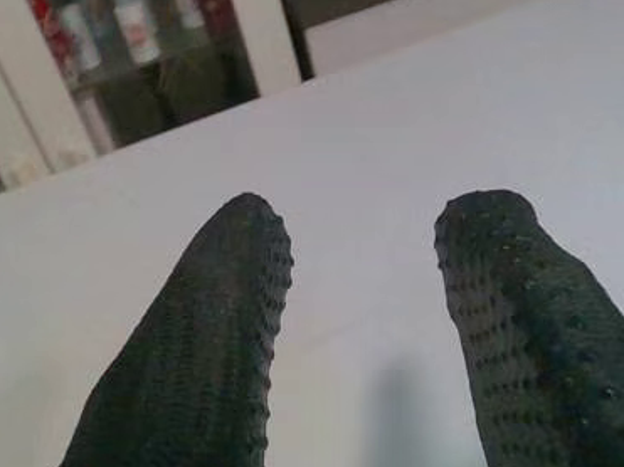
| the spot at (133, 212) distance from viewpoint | 34.2 centimetres |
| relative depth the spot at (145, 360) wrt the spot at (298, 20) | -80.6 centimetres |
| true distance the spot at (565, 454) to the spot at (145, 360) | 4.0 centimetres |
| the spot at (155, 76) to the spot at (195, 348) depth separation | 81.4 centimetres |
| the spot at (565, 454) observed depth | 6.3 centimetres |
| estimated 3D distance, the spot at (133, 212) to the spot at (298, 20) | 59.8 centimetres |
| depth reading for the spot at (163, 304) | 7.4 centimetres |
